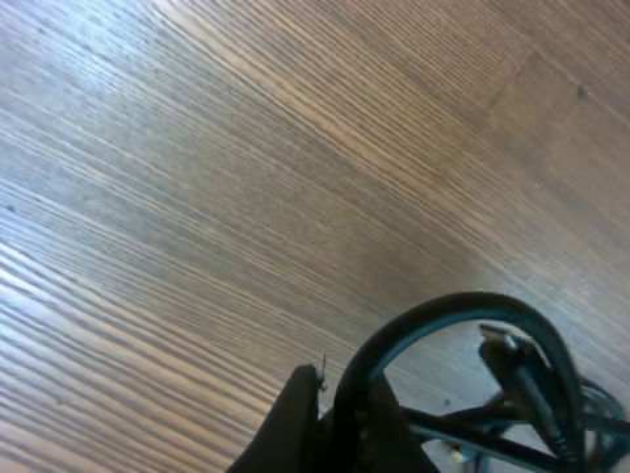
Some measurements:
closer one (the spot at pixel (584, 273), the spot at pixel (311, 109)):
The spot at pixel (311, 109)
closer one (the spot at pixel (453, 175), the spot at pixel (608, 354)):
The spot at pixel (453, 175)
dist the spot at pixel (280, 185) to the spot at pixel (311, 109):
1.6 inches
